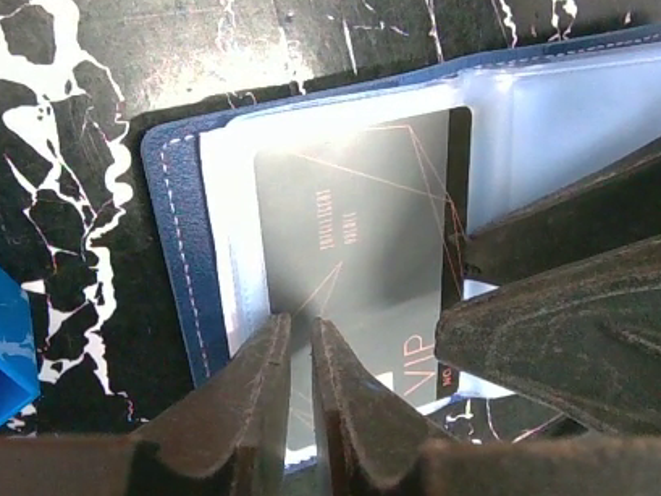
Q1. What distance is there between the spot at pixel (621, 176) and the spot at pixel (619, 420) in mm? No need to be exact.
A1. 53

Q2. What's the depth of the spot at pixel (181, 196) in this frame in mm? No need to be exact.
A2. 132

Q3. does the spot at pixel (197, 105) sit closer to the lens than the spot at pixel (359, 416) does
A3. no

Q4. Say how far the spot at pixel (67, 430) is from the spot at pixel (555, 343). Give it in mm. No need to be exact.
A4. 110

Q5. what depth is the spot at pixel (67, 430) at
Give it in mm. No need to be exact.
A5. 145

